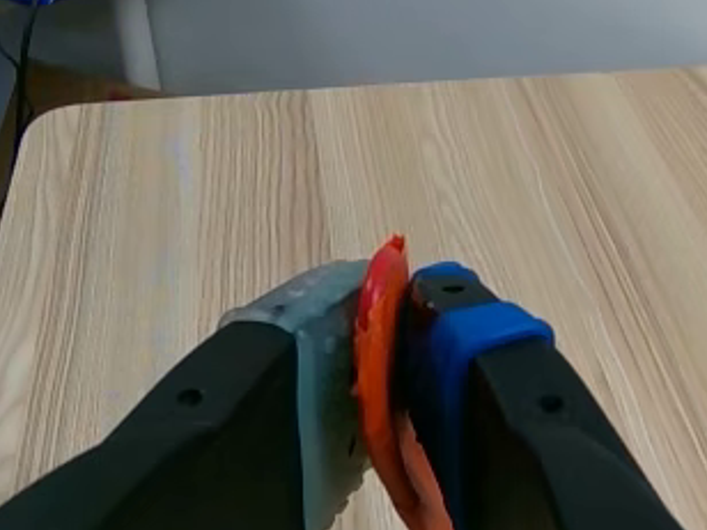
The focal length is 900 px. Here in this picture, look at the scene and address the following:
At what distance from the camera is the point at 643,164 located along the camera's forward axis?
0.624 m

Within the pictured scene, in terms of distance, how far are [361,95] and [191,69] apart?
401mm

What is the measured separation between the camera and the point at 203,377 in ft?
0.312

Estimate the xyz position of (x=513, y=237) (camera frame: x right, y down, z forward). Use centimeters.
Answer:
(10.3, -1.8, 57.1)

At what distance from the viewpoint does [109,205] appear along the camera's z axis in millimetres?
607

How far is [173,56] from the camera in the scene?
1042 mm

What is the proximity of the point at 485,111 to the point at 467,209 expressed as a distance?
120 millimetres

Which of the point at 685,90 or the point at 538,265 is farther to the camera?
the point at 685,90

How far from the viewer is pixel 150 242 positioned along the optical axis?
58.1 cm

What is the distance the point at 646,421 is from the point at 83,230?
36.2 centimetres

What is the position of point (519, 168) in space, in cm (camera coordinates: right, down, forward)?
(11.7, -6.8, 62.5)

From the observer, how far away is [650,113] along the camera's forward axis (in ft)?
2.200

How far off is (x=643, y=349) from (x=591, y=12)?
15.08 inches

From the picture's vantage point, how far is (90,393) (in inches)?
19.43

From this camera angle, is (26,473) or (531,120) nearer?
(26,473)

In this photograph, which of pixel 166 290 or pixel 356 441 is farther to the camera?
pixel 166 290

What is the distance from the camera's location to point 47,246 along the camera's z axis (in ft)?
1.904

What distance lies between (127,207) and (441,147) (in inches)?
8.50

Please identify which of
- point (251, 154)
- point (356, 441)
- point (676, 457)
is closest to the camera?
point (356, 441)

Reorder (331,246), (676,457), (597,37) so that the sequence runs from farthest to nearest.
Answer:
(597,37) → (331,246) → (676,457)

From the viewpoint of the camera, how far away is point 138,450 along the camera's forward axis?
0.081 meters

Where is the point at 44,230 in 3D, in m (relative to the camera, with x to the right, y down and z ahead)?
(-0.190, -0.021, 0.592)

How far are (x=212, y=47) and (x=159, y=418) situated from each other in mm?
960
